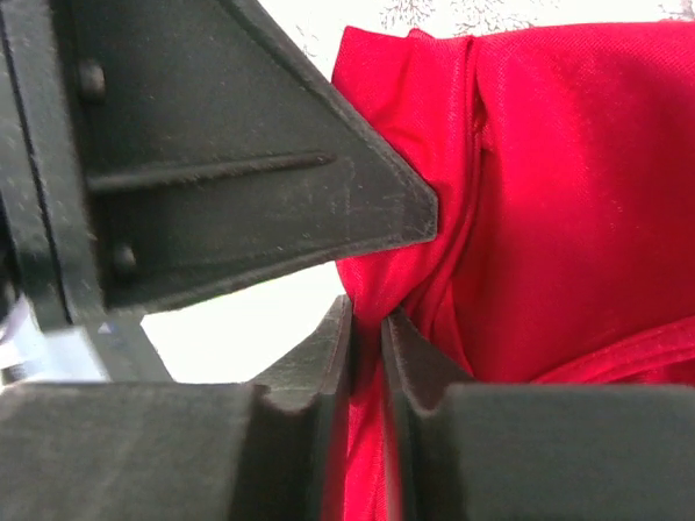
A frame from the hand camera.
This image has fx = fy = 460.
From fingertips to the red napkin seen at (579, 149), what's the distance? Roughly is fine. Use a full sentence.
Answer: The gap between the jaw tips and the red napkin is about 3 inches.
